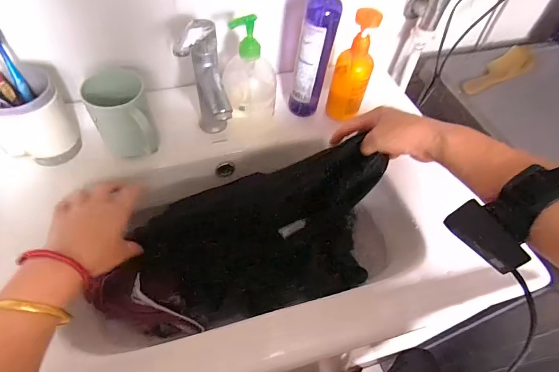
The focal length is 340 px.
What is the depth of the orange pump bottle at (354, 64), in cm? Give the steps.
Edge pixels: (373, 7), (335, 121)
Physical size ≈ 17.9 cm
Size in pixels = √((373 - 335)² + (121 - 7)²) = 120 px
Depth = focal length × physical size / size in pixels = 340 × 17.9 / 120 = 50.7 cm
